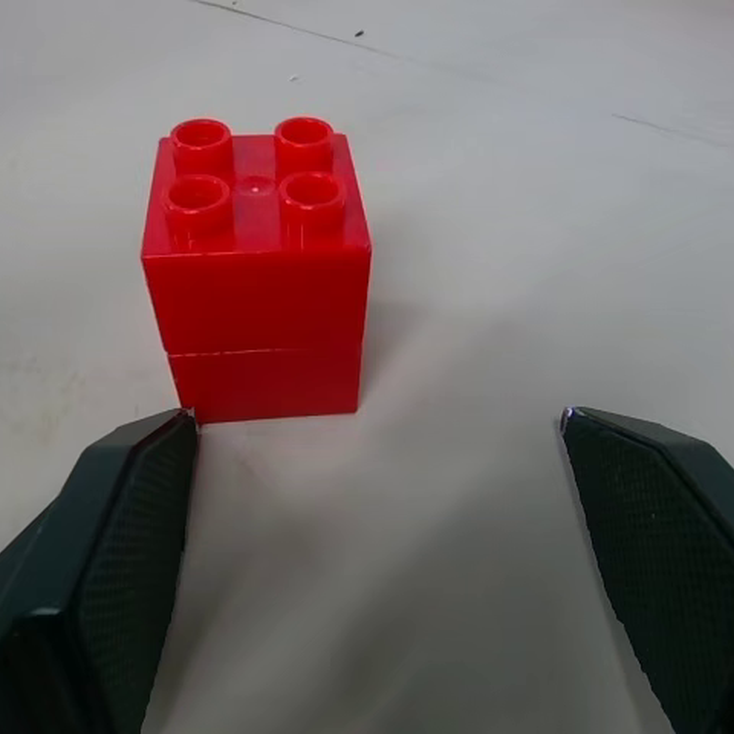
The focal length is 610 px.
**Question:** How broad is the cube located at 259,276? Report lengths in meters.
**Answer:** 0.031

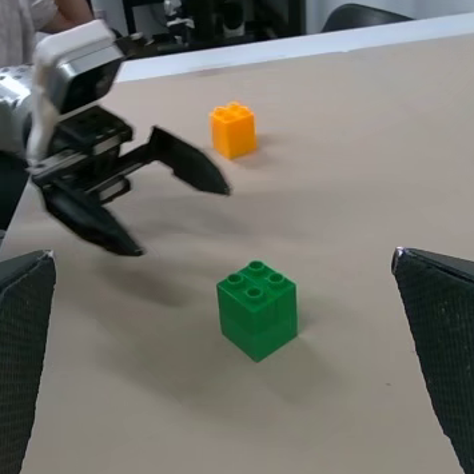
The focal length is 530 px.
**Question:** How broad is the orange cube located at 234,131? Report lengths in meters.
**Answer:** 0.042

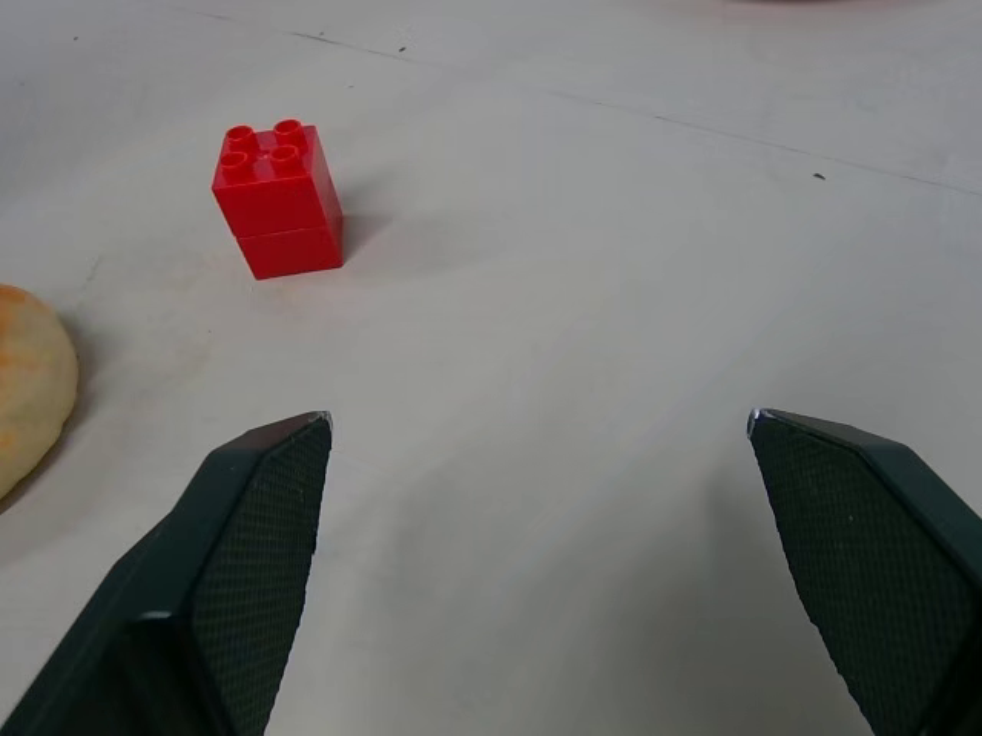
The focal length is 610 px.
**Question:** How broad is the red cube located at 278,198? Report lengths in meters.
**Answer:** 0.036

